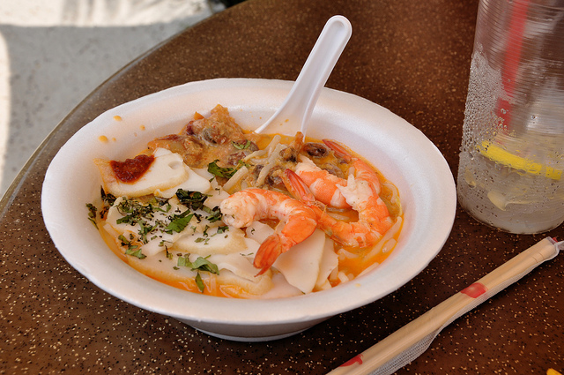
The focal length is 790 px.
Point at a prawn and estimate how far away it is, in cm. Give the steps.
Location: (357, 200)
Edge pixels: (286, 169), (385, 232)
Size in the image = sqrt((385 - 286)^2 + (232 - 169)^2) = 117 px
True size: about 4.9 cm
Depth = focal length * true size / size in the image = 790 * 4.9 / 117 = 33.1 cm
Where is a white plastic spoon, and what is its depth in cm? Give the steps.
Location: (310, 79)
Edge pixels: (280, 131), (345, 18)
Size in the image = sqrt((345 - 280)^2 + (131 - 18)^2) = 130 px
True size: about 6.2 cm
Depth = focal length * true size / size in the image = 790 * 6.2 / 130 = 37.7 cm
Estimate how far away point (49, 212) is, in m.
0.308
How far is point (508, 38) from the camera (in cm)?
31.5
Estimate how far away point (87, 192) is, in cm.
33.2
